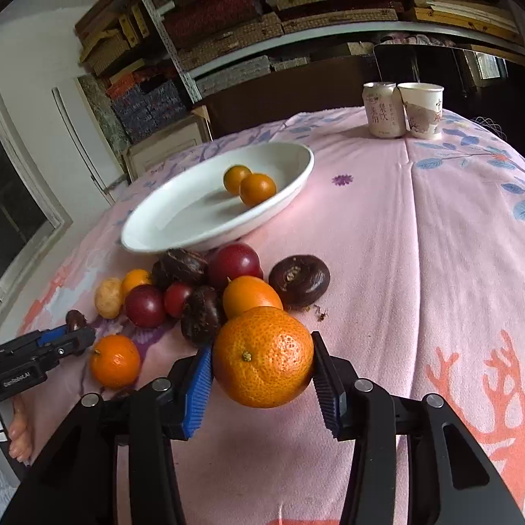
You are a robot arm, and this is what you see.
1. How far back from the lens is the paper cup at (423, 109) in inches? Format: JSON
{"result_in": 9.3}
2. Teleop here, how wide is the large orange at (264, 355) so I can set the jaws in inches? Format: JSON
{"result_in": 1.6}
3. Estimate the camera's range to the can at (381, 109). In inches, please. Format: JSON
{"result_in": 11.0}
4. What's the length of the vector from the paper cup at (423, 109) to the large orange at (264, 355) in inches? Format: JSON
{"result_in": 14.8}
